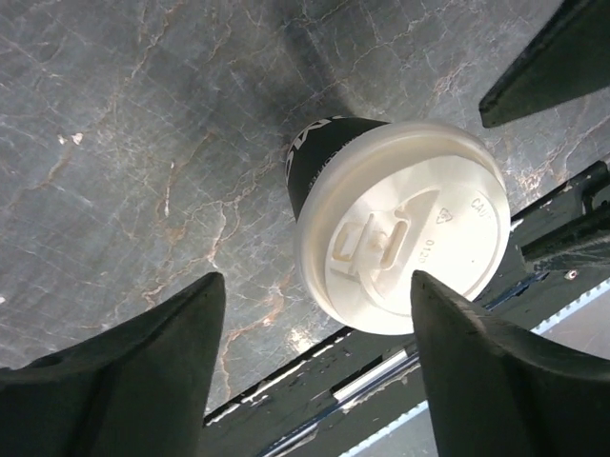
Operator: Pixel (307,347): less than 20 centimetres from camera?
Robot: nope
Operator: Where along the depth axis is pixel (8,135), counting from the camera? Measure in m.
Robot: 0.215
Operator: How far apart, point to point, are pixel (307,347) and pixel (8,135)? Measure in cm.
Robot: 23.0
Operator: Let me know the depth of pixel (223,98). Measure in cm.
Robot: 23.0
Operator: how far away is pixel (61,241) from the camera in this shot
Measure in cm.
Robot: 24.2
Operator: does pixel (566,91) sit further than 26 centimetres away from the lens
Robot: nope
